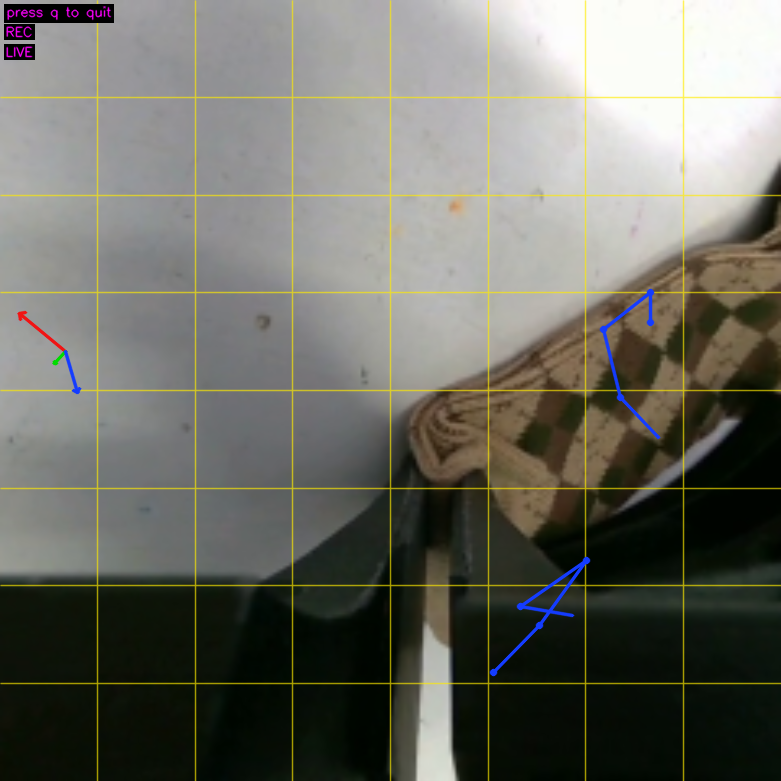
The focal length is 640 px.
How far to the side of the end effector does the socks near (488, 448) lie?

right by 10 mm

